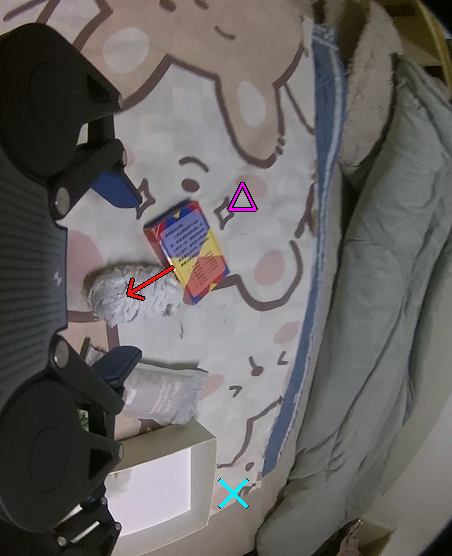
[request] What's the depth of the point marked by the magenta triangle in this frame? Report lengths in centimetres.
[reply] roughly 29.3 cm
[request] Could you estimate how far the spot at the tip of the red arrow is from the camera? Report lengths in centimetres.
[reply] roughly 19.7 cm
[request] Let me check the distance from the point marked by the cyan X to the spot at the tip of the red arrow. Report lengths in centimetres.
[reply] roughly 50.5 cm
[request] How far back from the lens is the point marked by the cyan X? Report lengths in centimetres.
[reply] roughly 40.1 cm
